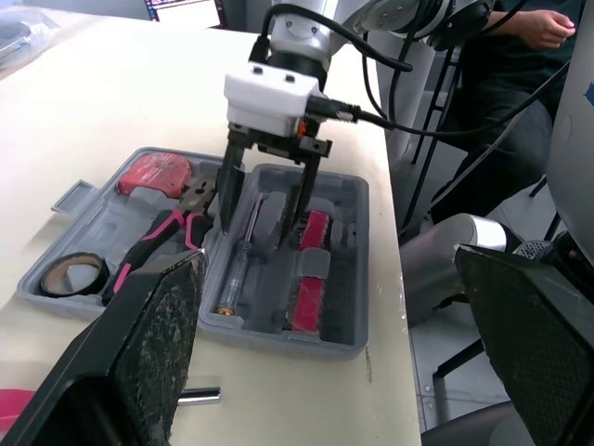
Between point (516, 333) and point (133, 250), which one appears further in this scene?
point (133, 250)

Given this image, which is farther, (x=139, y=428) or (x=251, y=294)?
(x=251, y=294)

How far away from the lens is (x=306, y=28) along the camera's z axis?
0.251m

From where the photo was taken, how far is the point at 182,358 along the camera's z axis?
3.17 inches

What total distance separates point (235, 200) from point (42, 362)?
0.170 metres

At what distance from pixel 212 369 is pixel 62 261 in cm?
13.7

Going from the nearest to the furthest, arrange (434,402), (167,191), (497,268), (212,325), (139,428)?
1. (139,428)
2. (497,268)
3. (212,325)
4. (167,191)
5. (434,402)

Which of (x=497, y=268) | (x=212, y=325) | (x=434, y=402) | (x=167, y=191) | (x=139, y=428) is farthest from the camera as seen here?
(x=434, y=402)

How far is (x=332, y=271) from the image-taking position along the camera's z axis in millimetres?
295

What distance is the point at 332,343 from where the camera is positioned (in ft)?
0.803

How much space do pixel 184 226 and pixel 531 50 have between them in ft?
3.255

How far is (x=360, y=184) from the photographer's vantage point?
1.191ft

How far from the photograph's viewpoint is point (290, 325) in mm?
255

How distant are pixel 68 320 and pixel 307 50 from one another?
251mm

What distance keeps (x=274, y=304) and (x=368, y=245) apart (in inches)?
3.93

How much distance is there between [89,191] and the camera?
1.079ft

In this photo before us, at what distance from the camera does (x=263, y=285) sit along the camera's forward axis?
0.908 feet

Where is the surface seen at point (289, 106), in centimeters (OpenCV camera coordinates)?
(-0.7, -6.7, 20.8)

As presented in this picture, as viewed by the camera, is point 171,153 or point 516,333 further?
point 171,153

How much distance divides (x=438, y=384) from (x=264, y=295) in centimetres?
77.9

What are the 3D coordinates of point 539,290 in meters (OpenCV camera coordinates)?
(0.045, 0.013, 0.069)

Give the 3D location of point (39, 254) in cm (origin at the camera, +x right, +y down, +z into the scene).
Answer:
(-21.2, 2.4, 29.1)

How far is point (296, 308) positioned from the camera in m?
0.262
